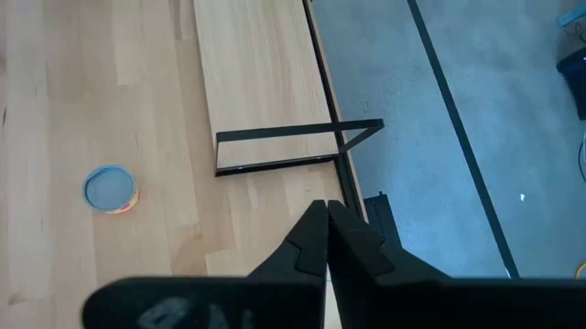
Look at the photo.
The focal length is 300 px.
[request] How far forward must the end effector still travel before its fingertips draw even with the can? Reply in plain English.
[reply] 26.8cm.
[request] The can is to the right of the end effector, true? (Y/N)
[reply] N
